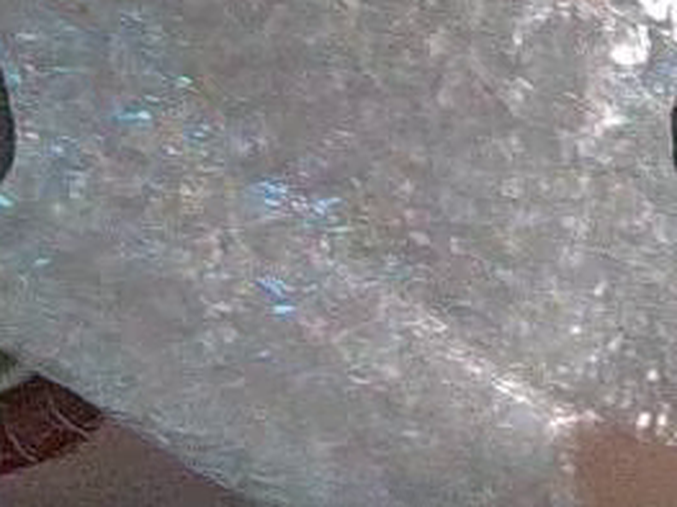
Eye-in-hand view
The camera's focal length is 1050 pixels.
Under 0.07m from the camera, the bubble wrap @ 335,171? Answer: No.
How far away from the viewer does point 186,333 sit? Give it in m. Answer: 0.167m.
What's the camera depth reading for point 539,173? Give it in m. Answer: 0.159m.
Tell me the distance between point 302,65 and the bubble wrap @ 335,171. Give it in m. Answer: 0.022m.
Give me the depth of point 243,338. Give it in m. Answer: 0.172m.
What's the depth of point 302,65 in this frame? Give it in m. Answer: 0.135m.
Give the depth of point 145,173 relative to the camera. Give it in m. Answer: 0.141m.
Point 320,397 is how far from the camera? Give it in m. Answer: 0.189m.
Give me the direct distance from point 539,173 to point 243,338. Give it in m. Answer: 0.055m.
